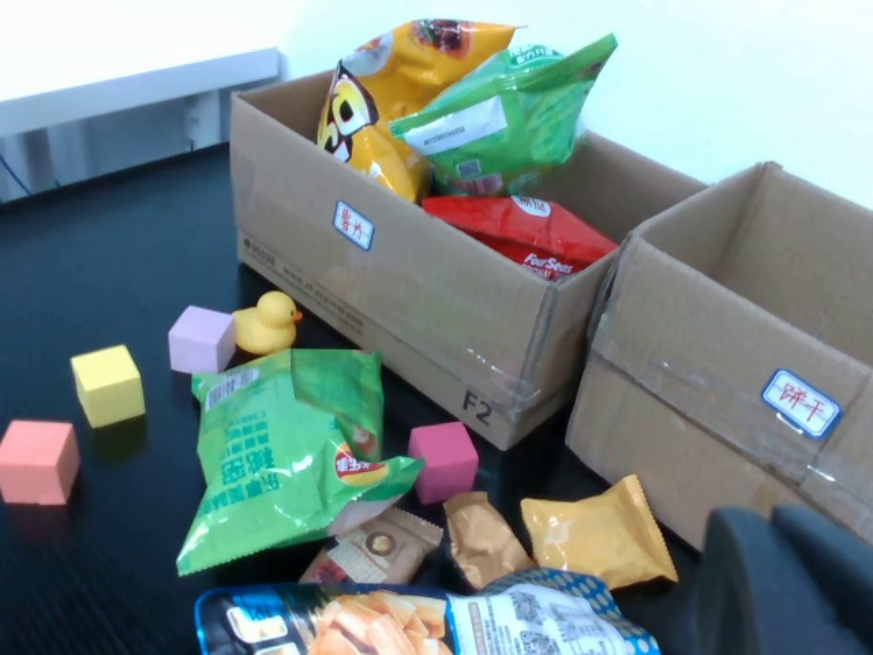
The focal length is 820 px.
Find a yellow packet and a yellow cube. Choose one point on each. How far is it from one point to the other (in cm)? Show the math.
Yellow packet: at (600, 536), depth ≈ 52.3 cm
Yellow cube: at (108, 385), depth ≈ 54.7 cm
Offset across the image ≈ 33.3 cm
Depth offset = 54.7 − 52.3 = 2.4 cm
Total distance = √(offset across the image² + depth offset²) = √(33.3² + 2.4²) = 33.4 cm
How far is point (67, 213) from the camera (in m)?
0.730
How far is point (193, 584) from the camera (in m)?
0.481
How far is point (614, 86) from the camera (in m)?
0.666
